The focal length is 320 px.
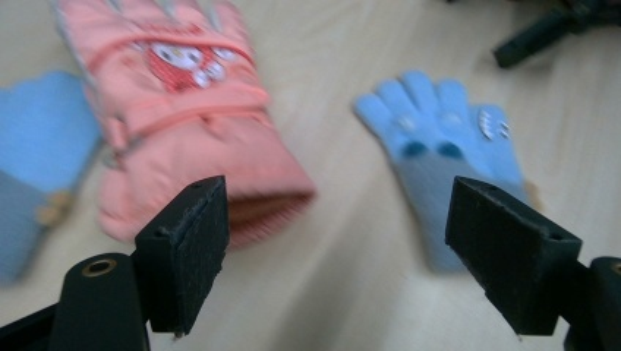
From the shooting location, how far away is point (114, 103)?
14.7cm

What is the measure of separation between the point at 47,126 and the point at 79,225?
7.9 centimetres

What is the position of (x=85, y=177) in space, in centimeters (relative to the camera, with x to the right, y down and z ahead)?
(-12.8, 0.1, 17.9)

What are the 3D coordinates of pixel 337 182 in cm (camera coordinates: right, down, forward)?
(1.5, 0.4, 18.0)

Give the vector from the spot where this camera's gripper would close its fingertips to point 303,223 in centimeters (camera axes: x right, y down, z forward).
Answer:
(-1.3, 1.7, 5.4)

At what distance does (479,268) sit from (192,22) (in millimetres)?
199

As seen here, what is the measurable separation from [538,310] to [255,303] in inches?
4.48

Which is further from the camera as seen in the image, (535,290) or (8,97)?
(8,97)

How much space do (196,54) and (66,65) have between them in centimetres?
11.7

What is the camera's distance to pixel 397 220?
0.556 ft

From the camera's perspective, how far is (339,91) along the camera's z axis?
0.21m

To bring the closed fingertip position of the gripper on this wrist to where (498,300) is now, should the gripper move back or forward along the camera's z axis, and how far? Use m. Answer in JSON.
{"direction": "back", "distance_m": 0.037}

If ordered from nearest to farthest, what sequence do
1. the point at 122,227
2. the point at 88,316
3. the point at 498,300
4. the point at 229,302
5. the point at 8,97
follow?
the point at 88,316, the point at 498,300, the point at 122,227, the point at 229,302, the point at 8,97

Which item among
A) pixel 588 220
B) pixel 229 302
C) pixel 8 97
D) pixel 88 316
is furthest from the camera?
pixel 8 97

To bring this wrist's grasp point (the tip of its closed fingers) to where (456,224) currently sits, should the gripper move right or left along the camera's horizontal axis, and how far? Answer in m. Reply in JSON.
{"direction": "right", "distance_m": 0.034}

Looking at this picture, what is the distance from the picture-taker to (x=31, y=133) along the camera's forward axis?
0.20 m

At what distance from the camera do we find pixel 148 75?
15.8cm

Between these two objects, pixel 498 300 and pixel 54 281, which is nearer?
pixel 498 300

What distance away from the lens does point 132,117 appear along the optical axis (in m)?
0.14

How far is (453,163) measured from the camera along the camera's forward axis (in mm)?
168

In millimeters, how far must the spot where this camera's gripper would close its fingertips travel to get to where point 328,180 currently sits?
67

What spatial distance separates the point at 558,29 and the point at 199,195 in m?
0.24

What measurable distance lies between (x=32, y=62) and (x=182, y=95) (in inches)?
6.35

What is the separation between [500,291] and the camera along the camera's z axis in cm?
7.6

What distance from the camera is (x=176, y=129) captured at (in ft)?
0.45

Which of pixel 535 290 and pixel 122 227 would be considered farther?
pixel 122 227

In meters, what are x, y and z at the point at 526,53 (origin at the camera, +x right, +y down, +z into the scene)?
(0.146, -0.083, 0.213)
